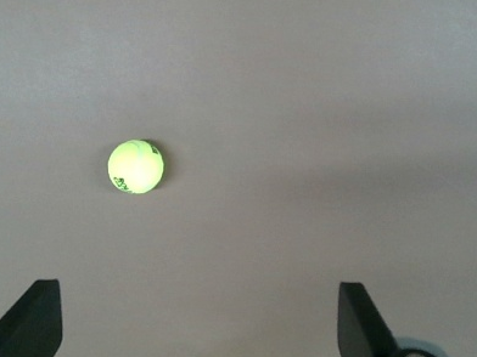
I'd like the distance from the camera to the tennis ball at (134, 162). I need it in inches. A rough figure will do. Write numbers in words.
twenty-three inches

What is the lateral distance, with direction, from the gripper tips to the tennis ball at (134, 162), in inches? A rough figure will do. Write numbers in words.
four inches left

